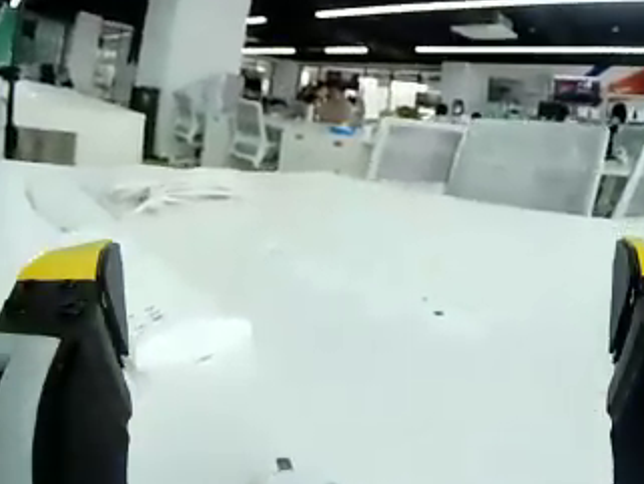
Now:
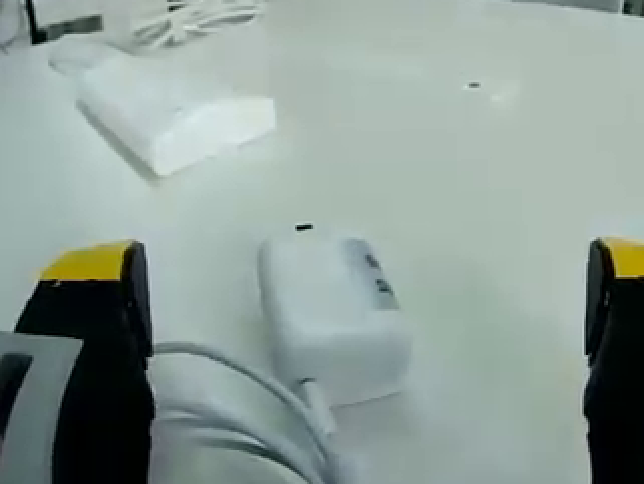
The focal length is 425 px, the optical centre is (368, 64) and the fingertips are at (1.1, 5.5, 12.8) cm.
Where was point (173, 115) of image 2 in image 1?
[150, 322]
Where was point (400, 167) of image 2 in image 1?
[365, 403]
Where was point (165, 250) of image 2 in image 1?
[145, 454]
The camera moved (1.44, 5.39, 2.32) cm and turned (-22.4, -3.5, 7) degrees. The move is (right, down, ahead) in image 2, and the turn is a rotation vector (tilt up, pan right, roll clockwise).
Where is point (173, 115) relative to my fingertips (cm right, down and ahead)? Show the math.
In image 1: (150, 322)
Lens distortion: too large to triangulate
Depth ≈ 23.3 cm
Right of the camera ≈ -11.6 cm
Down from the camera ≈ 3.0 cm
From the fingertips = (right, down, depth) - fingertips = (-11.6, 3.0, 23.3) - (1.1, 5.5, 12.8) = (-12.7, -2.5, 10.5) cm
Is that point where the fingertips would close? no
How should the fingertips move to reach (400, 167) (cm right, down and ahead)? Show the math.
In image 1: (365, 403)
Lens distortion: too large to triangulate
Depth ≈ 23.5 cm
Right of the camera = (x - centre x) · depth / focal length = (400 - 368) · 23.5 / 425 = 1.8 cm
Down from the camera = (y - centre y) · depth / focal length = (167 - 64) · 23.5 / 425 = 5.7 cm
From the fingertips = (right, down, depth) - fingertips = (1.8, 5.7, 23.5) - (1.1, 5.5, 12.8) = (0.7, 0.2, 10.7) cm
Is that point where the fingertips would close? no
